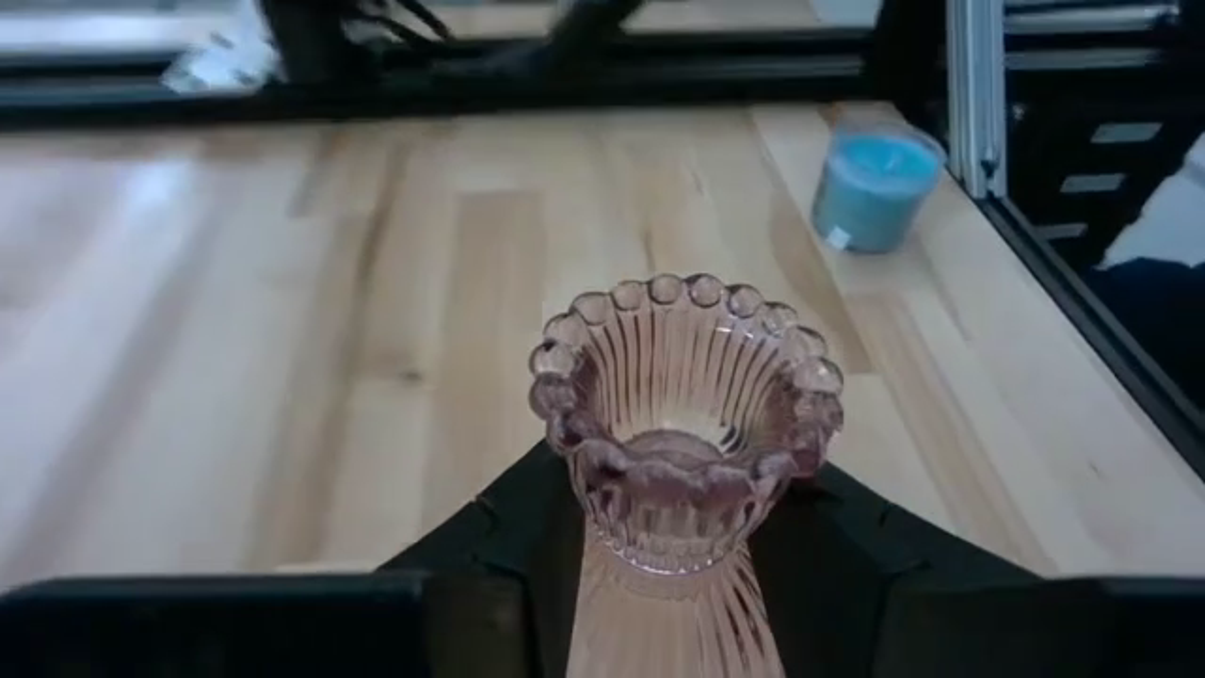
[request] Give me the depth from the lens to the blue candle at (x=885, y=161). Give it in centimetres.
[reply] 28
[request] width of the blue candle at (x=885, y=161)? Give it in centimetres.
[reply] 4
